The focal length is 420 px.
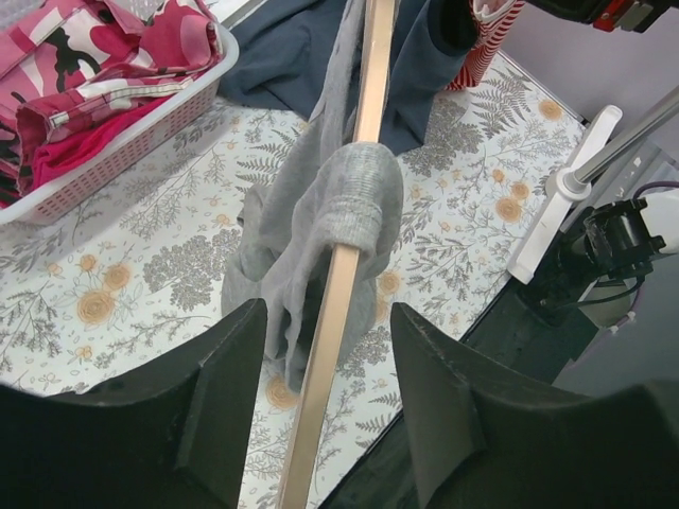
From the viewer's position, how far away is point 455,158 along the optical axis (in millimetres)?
622

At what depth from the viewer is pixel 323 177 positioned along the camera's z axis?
13.8 centimetres

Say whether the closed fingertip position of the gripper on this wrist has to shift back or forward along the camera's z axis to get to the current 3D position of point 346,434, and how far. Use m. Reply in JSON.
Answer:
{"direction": "forward", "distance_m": 0.325}

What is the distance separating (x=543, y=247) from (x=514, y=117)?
0.233 meters

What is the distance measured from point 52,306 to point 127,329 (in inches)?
3.49

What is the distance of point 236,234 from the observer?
531 millimetres

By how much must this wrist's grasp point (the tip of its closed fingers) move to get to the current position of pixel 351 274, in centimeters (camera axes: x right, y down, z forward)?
(0.7, -1.3, -2.5)

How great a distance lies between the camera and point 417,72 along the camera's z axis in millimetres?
507

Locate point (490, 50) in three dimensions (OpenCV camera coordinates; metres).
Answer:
(0.193, -0.252, 0.499)

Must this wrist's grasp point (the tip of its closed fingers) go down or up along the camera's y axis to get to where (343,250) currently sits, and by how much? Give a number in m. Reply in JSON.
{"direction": "up", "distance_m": 0.020}

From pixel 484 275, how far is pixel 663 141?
0.418 m

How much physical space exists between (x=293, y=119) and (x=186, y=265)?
259mm

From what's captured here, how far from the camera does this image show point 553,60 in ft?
2.294

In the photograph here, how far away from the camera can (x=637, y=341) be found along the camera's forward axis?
571 mm

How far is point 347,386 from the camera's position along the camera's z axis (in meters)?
0.492

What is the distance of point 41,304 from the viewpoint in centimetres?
46.9

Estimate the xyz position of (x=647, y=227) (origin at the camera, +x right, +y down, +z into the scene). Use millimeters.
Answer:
(342, -33, 444)

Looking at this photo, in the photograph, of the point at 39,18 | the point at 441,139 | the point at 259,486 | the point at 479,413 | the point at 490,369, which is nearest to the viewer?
the point at 479,413

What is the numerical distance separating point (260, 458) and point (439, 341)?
16.41 inches

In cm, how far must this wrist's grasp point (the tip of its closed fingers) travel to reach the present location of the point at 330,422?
36.8

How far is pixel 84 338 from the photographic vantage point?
1.524ft

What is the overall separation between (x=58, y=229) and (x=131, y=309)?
0.446 ft

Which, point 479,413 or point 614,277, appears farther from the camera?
point 614,277

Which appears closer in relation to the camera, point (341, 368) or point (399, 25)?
point (341, 368)

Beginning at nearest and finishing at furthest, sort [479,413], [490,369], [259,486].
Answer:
[479,413], [490,369], [259,486]

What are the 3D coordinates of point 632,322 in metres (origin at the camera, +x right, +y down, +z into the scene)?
(0.425, 0.091, 0.580)
